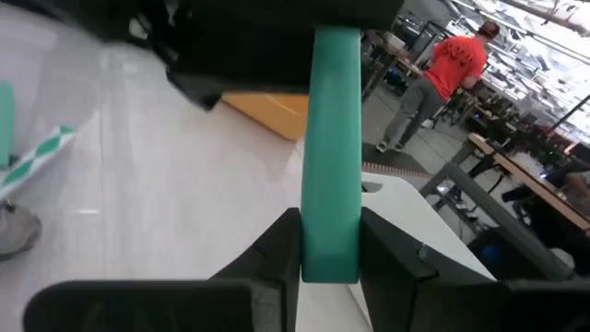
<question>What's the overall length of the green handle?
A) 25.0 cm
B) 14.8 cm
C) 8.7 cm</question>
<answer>C</answer>
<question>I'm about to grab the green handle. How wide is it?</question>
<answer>1.9 cm</answer>
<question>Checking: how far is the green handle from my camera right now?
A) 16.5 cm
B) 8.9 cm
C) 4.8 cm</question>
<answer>B</answer>
